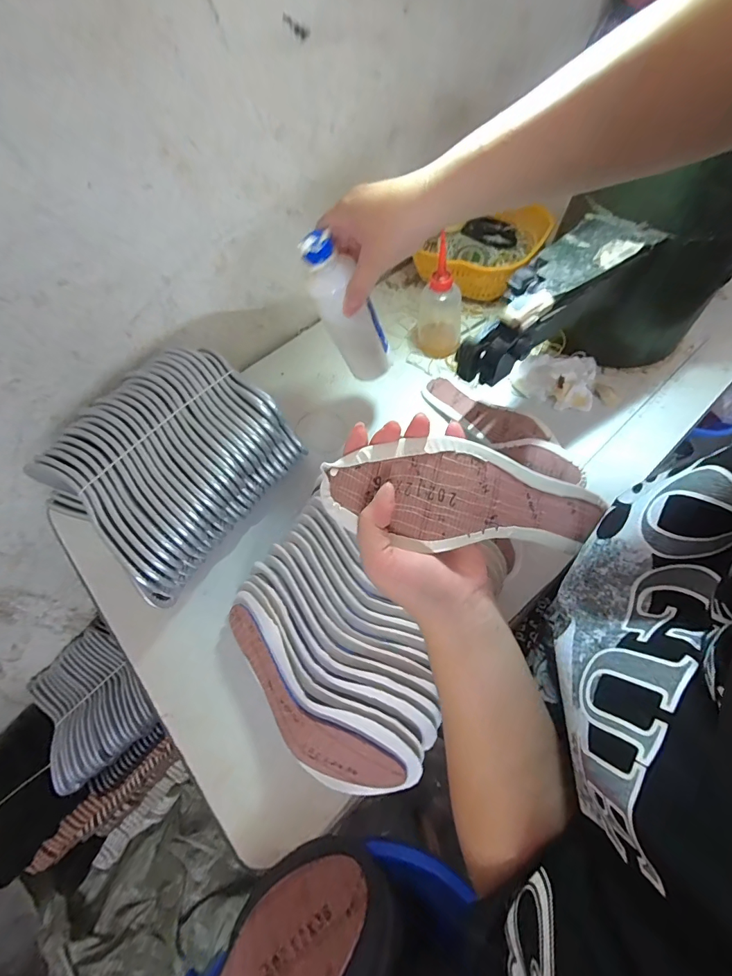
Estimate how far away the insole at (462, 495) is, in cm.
28.1
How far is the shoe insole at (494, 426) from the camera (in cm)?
53.5
